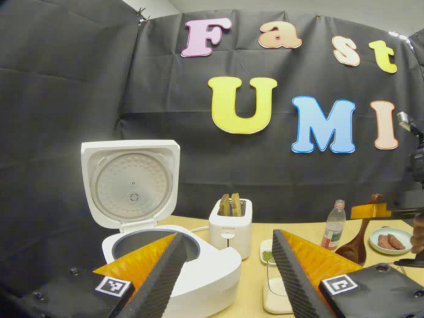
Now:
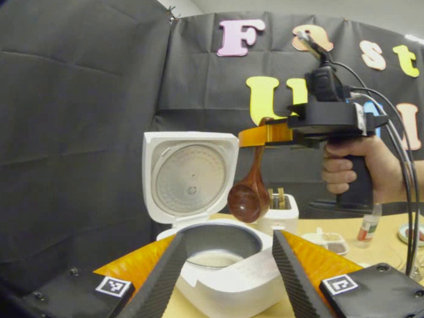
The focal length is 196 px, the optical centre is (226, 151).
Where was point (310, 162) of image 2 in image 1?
[274, 164]
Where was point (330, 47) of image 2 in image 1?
[298, 43]
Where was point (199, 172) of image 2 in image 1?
[139, 180]
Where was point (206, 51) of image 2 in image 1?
[170, 52]
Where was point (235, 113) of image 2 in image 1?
[196, 115]
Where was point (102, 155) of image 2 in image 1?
[68, 160]
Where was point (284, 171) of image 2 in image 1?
[244, 175]
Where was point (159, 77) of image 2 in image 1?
[124, 81]
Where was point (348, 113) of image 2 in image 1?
moved
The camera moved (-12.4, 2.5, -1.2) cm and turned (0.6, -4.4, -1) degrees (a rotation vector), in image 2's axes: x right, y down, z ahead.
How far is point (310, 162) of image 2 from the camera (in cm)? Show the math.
In image 1: (274, 164)
Lens distortion: too large to triangulate
Depth by eye ≈ 96.6 cm
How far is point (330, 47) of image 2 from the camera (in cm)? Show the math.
In image 1: (298, 43)
Lens distortion: too large to triangulate
Depth by eye ≈ 90.4 cm
